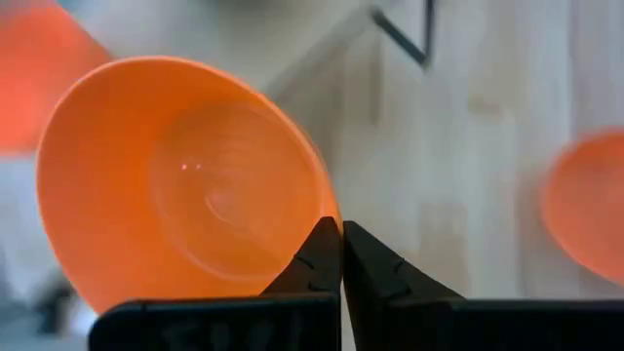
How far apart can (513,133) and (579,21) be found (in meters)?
0.124

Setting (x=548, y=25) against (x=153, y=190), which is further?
(x=548, y=25)

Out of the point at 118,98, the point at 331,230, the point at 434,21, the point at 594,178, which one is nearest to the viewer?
the point at 331,230

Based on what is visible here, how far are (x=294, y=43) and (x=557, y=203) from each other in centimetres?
28.7

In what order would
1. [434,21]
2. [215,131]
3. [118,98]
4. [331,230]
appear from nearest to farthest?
[331,230] < [118,98] < [215,131] < [434,21]

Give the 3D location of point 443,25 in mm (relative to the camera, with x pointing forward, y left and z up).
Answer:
(332, -136, 162)

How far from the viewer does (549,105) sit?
0.298 meters

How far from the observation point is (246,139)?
0.137m

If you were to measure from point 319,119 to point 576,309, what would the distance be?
329mm

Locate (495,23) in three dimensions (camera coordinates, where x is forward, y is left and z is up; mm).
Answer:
(320, -185, 158)

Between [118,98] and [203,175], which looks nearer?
[118,98]

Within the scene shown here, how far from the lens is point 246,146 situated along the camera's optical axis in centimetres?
13.8

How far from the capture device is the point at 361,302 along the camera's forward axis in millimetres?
77

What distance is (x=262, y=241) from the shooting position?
0.478 ft

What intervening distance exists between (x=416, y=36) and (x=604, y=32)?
169mm

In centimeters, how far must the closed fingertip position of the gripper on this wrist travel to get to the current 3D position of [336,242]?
2.4

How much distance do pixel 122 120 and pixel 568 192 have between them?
1.136 feet

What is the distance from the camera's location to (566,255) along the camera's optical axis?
0.915 feet

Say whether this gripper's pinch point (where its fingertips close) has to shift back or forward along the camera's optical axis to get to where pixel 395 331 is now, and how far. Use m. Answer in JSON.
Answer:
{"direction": "back", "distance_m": 0.054}

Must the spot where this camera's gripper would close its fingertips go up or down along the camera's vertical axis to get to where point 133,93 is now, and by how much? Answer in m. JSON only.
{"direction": "up", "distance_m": 0.051}

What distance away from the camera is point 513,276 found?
28.7cm

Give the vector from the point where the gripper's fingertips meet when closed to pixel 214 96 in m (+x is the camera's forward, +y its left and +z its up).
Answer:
(0.020, 0.051, 0.053)

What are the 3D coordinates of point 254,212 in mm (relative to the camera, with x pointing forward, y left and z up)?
(144, 27, -15)

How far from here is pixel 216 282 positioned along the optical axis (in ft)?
0.479

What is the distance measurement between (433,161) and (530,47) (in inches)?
5.78

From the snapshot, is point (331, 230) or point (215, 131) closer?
point (331, 230)

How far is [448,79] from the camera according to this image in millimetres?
324
